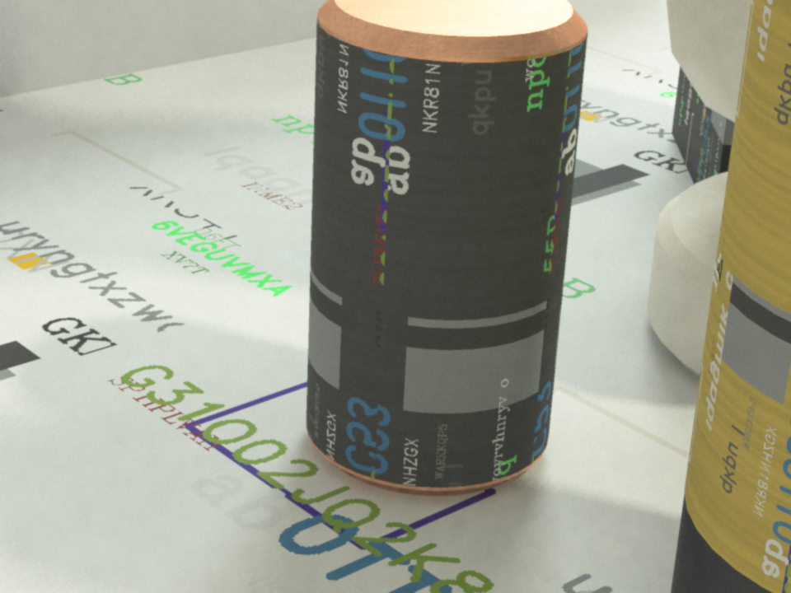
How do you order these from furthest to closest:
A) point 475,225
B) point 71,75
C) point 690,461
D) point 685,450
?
point 71,75
point 685,450
point 475,225
point 690,461

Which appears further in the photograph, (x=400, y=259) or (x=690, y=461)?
(x=400, y=259)

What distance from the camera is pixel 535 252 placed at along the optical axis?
0.407 meters

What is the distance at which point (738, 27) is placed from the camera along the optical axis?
480 millimetres

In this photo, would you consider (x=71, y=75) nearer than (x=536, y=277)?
No

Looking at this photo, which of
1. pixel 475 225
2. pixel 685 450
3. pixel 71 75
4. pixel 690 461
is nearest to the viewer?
pixel 690 461

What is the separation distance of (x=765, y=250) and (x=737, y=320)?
0.018 m

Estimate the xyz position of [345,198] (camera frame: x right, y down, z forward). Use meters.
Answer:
(-0.012, -0.024, 0.402)

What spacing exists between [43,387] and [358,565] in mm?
123

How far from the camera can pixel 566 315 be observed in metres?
0.533

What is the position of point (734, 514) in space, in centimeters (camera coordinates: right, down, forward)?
(6.7, 4.3, 33.1)

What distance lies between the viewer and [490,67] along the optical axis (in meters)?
0.379

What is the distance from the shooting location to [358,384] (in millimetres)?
419

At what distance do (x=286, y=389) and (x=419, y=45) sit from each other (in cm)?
13.6

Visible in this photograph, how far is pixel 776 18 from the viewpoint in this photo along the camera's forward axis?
29.9 cm

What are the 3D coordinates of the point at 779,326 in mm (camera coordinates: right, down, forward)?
(71, 6, 310)

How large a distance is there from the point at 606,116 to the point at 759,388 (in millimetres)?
413

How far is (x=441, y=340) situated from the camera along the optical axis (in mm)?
407

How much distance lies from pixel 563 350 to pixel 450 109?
0.481 feet

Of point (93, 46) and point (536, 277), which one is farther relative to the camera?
point (93, 46)

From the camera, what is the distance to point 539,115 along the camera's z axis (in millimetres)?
390

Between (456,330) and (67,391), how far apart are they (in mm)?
128

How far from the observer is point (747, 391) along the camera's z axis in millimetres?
321
